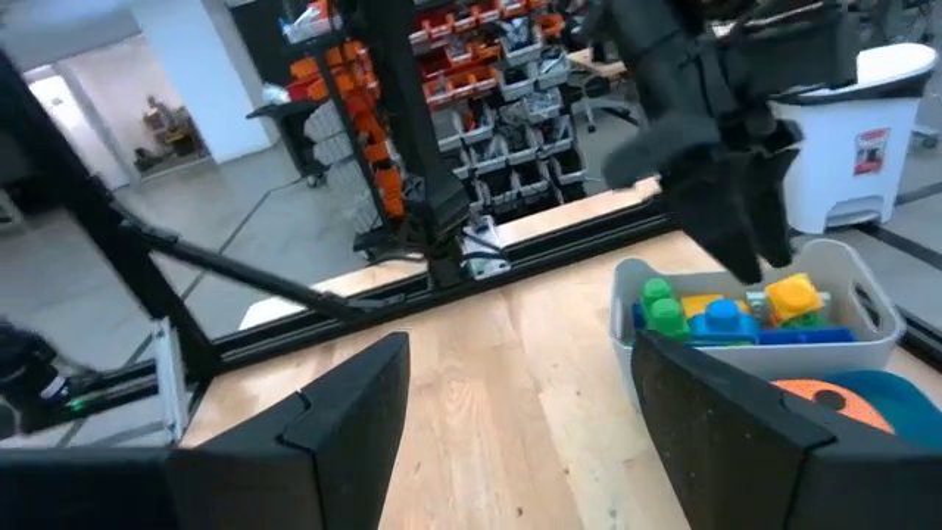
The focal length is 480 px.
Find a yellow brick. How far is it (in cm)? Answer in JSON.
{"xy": [792, 296], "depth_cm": 38.4}
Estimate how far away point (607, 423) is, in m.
0.414
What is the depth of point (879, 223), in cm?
186.9
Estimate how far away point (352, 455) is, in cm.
7.0
